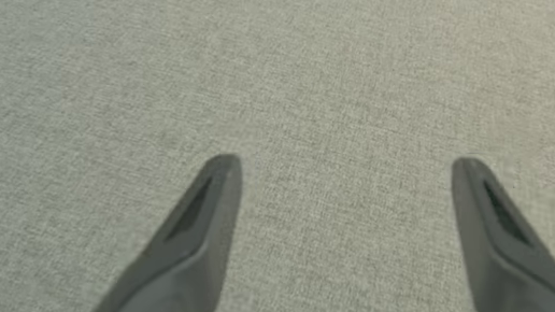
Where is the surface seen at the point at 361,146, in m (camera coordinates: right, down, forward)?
(0.037, -0.004, 0.224)

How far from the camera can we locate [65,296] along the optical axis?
172 mm

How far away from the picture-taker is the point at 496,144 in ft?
0.76

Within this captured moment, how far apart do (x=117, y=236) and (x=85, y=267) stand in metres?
0.01

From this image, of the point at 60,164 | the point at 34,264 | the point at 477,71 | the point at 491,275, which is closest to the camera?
the point at 491,275

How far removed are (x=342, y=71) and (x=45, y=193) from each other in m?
0.14

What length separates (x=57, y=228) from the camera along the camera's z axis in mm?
187

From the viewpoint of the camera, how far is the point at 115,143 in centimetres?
21.4

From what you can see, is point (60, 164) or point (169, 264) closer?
point (169, 264)

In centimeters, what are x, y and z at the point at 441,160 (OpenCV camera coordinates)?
(7.1, 0.2, 22.3)

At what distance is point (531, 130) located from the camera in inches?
9.51

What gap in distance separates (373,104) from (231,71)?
6.9 cm

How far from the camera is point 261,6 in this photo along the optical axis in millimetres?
295

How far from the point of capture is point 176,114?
228mm

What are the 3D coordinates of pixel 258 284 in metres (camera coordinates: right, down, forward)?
(-0.006, 0.043, 0.178)

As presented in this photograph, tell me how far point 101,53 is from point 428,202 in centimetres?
16.4

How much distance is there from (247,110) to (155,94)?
4.1 centimetres

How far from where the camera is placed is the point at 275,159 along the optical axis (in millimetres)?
215

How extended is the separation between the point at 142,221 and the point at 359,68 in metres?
0.13

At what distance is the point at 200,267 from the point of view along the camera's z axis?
0.08 metres

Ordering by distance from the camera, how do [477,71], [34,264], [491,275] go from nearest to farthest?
[491,275] → [34,264] → [477,71]

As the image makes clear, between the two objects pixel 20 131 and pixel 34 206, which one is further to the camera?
pixel 20 131
